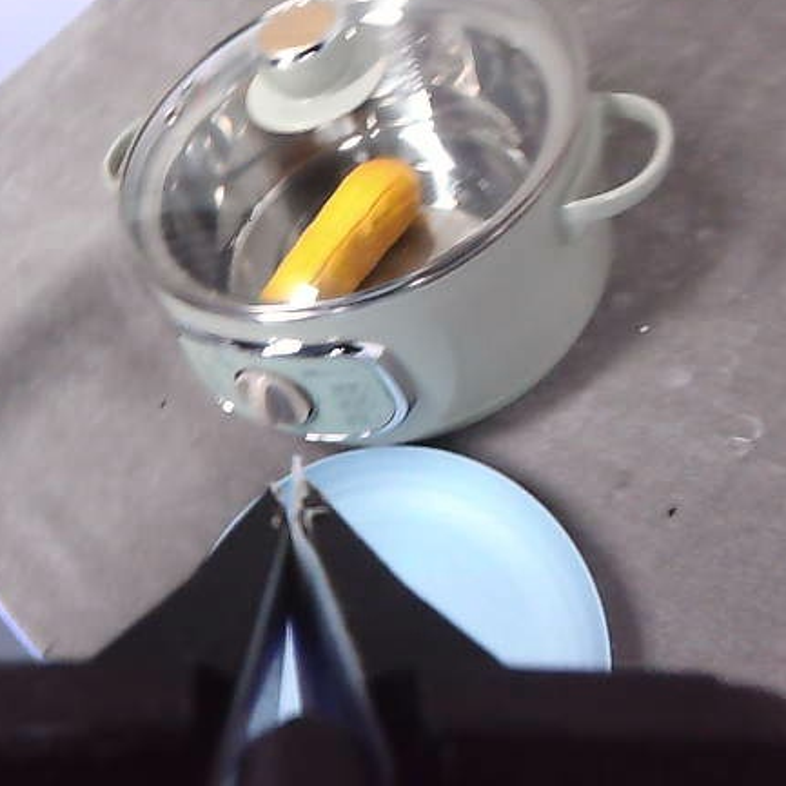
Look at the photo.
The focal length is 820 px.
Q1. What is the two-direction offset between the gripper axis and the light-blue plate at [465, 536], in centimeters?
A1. 8.6 cm to the right, 16.0 cm down

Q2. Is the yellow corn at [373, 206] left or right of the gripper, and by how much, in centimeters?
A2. 4.5 cm to the right

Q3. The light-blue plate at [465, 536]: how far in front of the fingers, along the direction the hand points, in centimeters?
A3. 22.7 cm

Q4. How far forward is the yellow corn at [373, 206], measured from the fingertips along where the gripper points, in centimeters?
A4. 32.7 cm

